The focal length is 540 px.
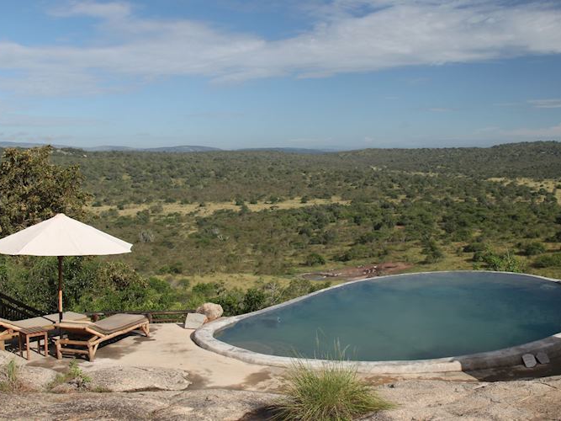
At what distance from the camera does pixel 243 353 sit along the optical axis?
804 cm

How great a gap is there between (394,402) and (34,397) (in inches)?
144

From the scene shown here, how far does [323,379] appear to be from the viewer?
17.1ft

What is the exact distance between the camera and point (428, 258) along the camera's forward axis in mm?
21742

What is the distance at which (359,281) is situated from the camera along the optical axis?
1375 centimetres

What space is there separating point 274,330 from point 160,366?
3089 millimetres

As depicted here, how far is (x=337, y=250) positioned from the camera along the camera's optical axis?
2543 cm

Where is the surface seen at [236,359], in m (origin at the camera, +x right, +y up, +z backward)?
(-0.65, -2.22, -7.98)

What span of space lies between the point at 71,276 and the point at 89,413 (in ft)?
26.2

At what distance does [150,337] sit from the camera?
29.2ft

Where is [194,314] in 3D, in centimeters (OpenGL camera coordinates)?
(-156, -189, -980)

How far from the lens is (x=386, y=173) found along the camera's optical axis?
6782cm

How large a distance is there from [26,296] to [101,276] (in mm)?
1941

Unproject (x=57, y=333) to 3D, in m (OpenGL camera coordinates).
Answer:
(-3.57, -1.96, -8.62)

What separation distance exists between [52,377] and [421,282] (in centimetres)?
992

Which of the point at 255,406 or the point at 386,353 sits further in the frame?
the point at 386,353

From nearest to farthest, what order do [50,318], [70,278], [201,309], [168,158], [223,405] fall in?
[223,405] → [50,318] → [201,309] → [70,278] → [168,158]

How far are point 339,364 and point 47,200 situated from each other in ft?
42.2

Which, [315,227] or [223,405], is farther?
[315,227]

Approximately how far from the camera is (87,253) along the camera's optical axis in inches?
306

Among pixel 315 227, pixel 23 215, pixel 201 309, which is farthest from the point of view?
pixel 315 227

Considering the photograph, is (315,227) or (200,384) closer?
(200,384)

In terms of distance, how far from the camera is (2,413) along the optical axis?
4.83m
